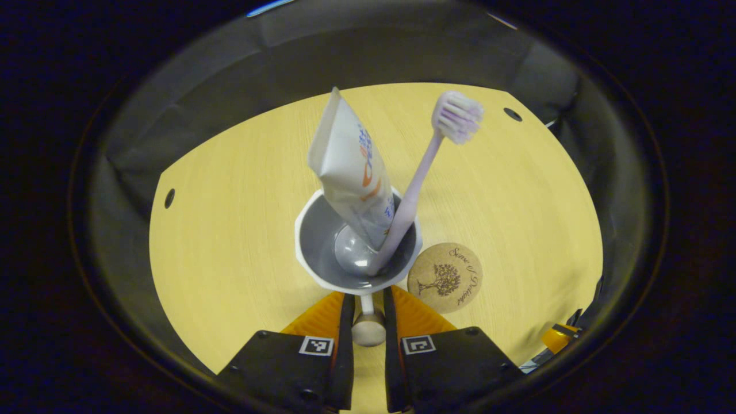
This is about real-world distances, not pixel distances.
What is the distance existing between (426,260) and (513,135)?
14.71 inches

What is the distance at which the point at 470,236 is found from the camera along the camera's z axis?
0.221 metres

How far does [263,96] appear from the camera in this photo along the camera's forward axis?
0.312 metres

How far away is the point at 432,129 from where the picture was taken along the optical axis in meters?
0.293

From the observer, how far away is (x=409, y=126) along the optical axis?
29.7 centimetres

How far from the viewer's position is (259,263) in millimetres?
223

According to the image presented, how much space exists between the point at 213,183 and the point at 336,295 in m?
0.372

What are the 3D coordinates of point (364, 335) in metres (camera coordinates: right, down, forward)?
(-0.002, 0.087, 0.088)

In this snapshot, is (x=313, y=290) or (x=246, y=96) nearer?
(x=313, y=290)

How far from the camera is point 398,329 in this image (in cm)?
7.7

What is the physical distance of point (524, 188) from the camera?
0.240m

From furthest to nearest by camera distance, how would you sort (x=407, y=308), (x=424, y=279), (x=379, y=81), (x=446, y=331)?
(x=379, y=81), (x=424, y=279), (x=407, y=308), (x=446, y=331)

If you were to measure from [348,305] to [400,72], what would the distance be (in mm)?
509

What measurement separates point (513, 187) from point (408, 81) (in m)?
0.375

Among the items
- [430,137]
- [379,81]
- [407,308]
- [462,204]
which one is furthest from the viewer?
[379,81]

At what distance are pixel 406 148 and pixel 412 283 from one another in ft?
0.751

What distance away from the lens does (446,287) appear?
19.7 cm

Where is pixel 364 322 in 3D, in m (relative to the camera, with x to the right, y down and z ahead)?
(-0.002, 0.080, 0.095)

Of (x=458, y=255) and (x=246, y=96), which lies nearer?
(x=458, y=255)

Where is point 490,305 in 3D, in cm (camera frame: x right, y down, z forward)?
(17.0, 15.0, 18.0)

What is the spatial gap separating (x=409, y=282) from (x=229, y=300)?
28.3cm

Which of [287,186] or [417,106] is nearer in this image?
[287,186]

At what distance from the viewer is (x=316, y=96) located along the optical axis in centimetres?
35.4
